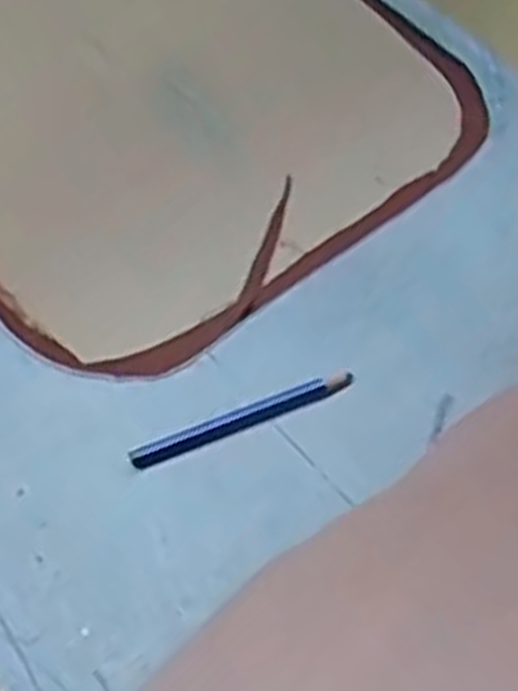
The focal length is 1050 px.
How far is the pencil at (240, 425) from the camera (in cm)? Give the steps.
Edges: (130, 463), (353, 376)
Actual size across the view ≈ 10.5 cm
Size in pixels = √((353 − 130)² + (463 − 376)²) = 239 px
Depth = focal length × actual size / size in pixels = 1050 × 10.5 / 239 = 46.1 cm
